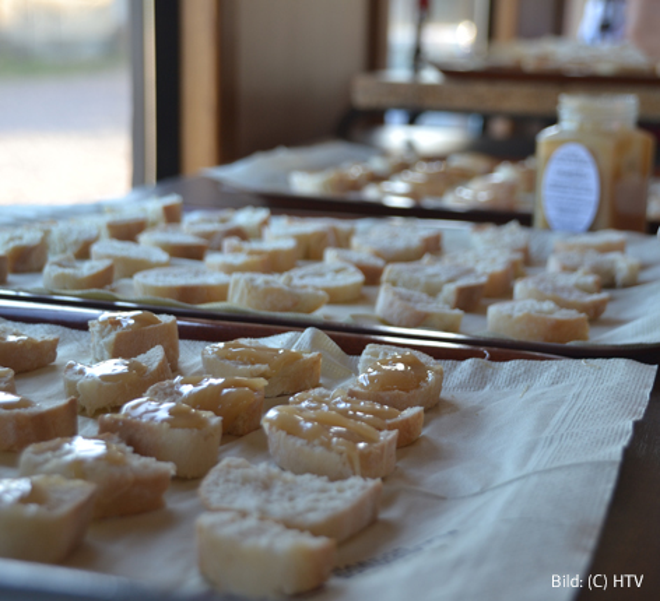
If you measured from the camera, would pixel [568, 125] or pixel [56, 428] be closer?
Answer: Pixel [56, 428].
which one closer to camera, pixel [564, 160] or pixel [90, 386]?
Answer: Pixel [90, 386].
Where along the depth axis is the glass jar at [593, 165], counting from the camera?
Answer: About 1075 millimeters.
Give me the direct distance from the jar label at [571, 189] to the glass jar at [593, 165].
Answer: About 32 millimeters.
